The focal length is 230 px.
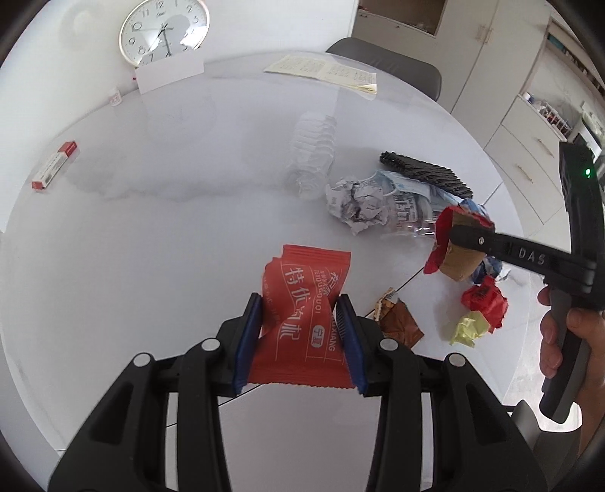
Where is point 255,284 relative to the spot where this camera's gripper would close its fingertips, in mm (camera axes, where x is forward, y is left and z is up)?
(95, 42, -3)

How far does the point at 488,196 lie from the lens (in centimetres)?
35.0

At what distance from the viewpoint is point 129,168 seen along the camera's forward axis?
0.288m

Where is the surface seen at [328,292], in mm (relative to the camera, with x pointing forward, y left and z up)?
(112, -14, -22)

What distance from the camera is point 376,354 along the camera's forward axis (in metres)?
0.074

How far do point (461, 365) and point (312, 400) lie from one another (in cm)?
16.1

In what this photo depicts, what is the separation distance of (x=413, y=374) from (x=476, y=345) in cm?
25.4

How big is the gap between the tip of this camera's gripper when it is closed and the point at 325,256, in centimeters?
3.4

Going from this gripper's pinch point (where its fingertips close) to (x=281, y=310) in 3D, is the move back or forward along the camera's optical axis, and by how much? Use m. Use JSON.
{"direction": "back", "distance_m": 0.022}

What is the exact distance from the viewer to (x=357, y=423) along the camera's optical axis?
168 millimetres

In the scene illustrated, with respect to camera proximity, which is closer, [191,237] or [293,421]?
[293,421]

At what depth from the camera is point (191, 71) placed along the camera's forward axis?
462 mm

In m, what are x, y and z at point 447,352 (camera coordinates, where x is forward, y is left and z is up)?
(0.205, -0.169, -0.120)

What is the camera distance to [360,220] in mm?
251

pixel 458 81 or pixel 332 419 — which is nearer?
pixel 332 419

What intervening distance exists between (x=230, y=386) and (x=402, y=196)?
260 mm

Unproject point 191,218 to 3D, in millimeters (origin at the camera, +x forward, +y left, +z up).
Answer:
(254, 126, 33)

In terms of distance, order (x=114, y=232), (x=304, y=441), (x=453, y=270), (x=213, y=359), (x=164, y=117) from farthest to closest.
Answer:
1. (x=164, y=117)
2. (x=114, y=232)
3. (x=453, y=270)
4. (x=304, y=441)
5. (x=213, y=359)

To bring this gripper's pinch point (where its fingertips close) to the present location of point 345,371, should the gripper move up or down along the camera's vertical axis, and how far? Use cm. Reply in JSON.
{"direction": "down", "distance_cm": 2.1}

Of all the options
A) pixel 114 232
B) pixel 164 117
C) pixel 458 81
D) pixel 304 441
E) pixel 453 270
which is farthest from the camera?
pixel 458 81

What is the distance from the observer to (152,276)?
8.47 inches

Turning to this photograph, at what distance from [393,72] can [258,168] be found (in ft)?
2.532

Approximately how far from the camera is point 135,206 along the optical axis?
255 millimetres

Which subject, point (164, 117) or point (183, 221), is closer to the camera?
point (183, 221)

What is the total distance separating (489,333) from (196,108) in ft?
2.055

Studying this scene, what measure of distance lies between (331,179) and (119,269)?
294 millimetres

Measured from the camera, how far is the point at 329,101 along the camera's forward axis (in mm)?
425
